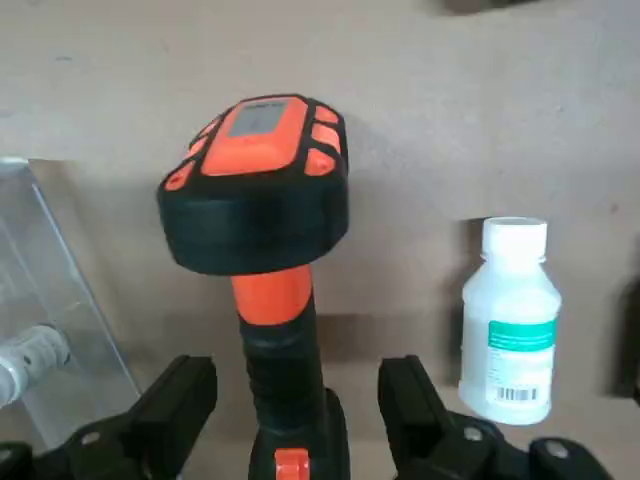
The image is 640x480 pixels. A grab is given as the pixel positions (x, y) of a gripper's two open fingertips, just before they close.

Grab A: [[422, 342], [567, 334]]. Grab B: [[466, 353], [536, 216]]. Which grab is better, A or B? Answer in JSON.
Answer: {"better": "A", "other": "finger_hits_object"}

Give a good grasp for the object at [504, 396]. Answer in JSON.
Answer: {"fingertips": [[422, 314], [570, 310]]}

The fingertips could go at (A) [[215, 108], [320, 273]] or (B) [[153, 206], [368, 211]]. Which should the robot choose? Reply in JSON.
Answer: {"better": "B", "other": "blocked"}

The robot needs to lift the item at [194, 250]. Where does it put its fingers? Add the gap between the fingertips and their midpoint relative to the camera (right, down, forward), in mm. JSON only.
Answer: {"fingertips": [[244, 102], [277, 280]], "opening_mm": 70, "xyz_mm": [-24, -19, 150]}

